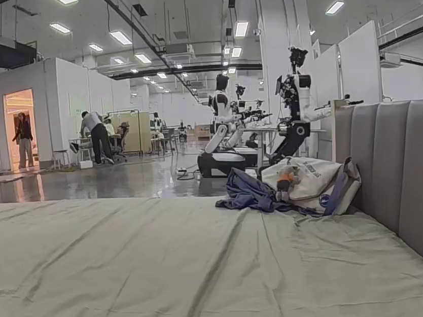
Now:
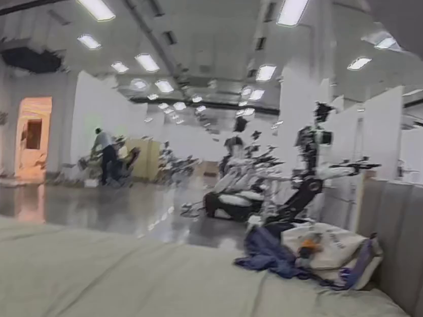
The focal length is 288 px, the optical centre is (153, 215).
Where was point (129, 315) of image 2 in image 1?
[111, 257]
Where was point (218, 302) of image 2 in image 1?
[196, 238]
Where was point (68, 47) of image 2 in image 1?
[39, 38]
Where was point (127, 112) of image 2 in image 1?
[111, 90]
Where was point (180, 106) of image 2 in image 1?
[163, 75]
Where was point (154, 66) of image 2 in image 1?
[130, 40]
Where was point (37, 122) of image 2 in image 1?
[24, 116]
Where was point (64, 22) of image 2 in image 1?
[30, 13]
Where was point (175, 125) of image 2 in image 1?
[161, 94]
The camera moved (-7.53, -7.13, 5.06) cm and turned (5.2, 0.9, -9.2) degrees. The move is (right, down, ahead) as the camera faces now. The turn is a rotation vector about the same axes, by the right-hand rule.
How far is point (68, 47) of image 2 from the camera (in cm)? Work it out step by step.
Same point in image 1: (39, 38)
Lens distortion: too large to triangulate
Depth ≈ 694.9 cm
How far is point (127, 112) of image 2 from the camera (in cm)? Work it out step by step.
Same point in image 1: (111, 90)
Lens distortion: too large to triangulate
Depth ≈ 787.3 cm
